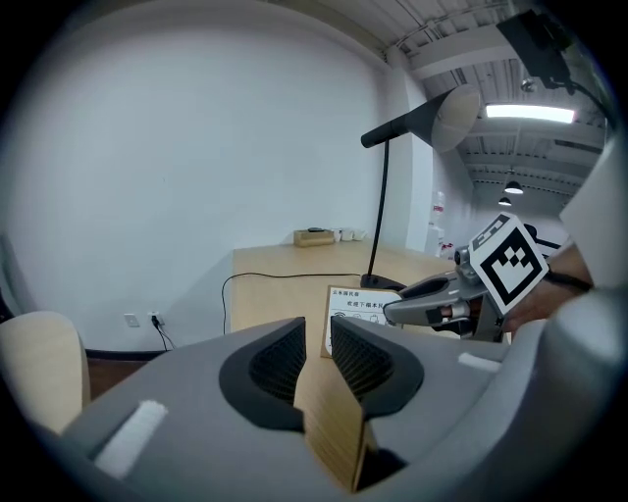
* **camera-nearest of the card stand at (360, 312) and the spot at (418, 276):** card stand at (360, 312)
* **farther item, the spot at (205, 162) vs the spot at (335, 222):** spot at (335, 222)
* **depth of the spot at (254, 232) (centimeters):** 80.4
* **camera-to-spot at (195, 236) distance (centimeters):** 64.8
* **the spot at (237, 156) depth (centimeters):** 65.2
* **the spot at (273, 143) observed depth (centimeters):** 71.9
